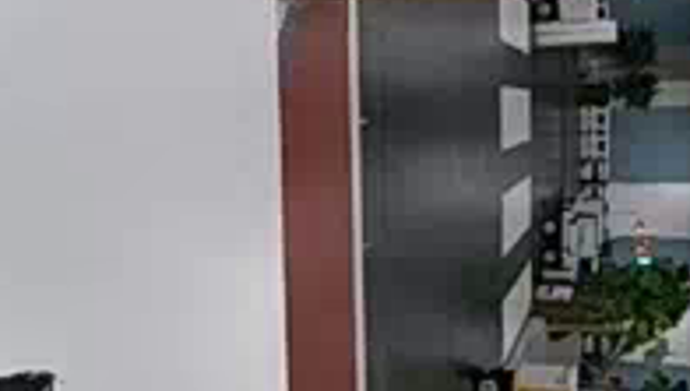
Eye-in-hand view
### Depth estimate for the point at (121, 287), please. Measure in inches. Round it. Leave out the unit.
14

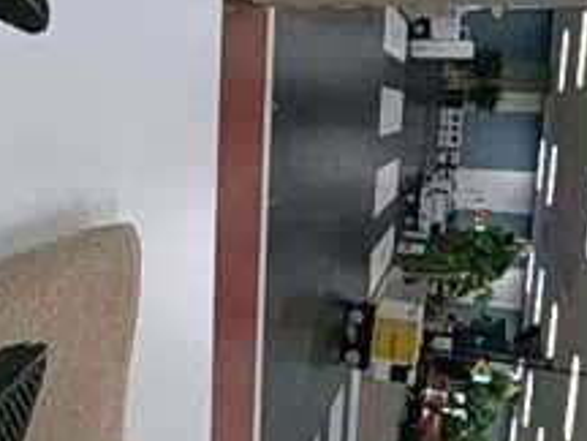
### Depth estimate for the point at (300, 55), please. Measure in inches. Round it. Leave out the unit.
139

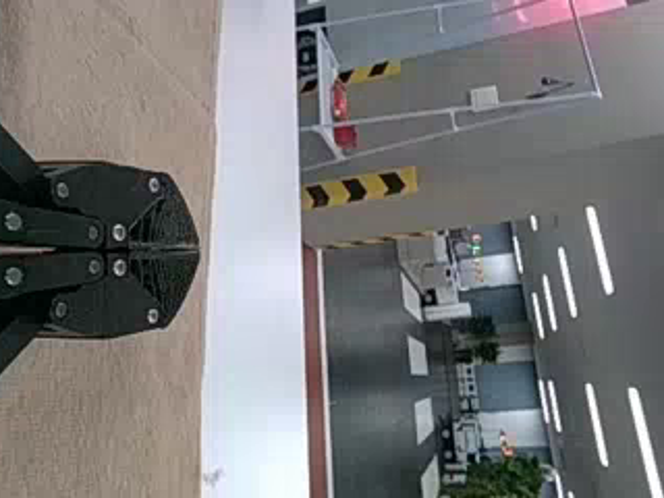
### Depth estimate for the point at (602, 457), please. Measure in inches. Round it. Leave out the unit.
274

